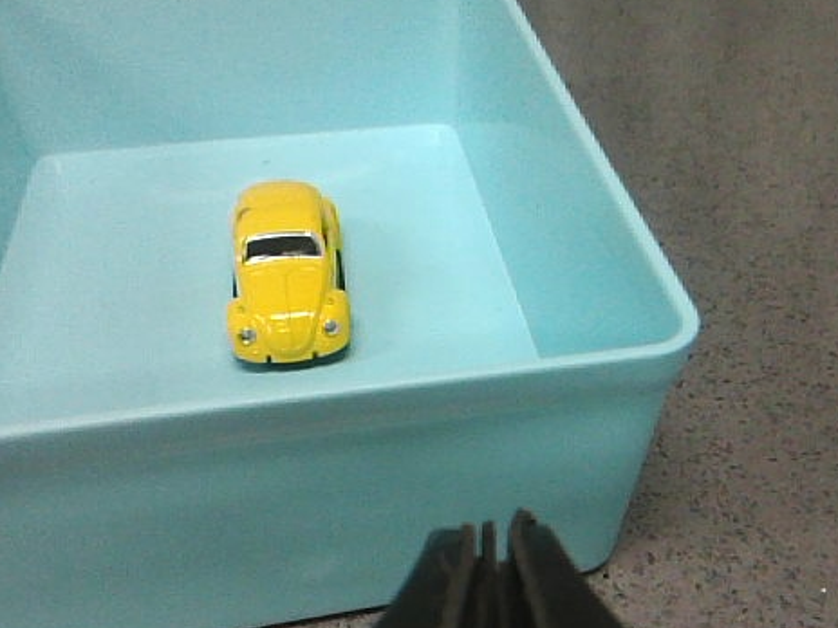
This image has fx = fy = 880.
(1) Looking at the yellow beetle at (286,269), how wide is it (centimeters)?
Solution: 4.4 cm
(2) Now determine: the open blue box at (273,477) or the yellow beetle at (286,269), which is farther from the camera?
Solution: The yellow beetle
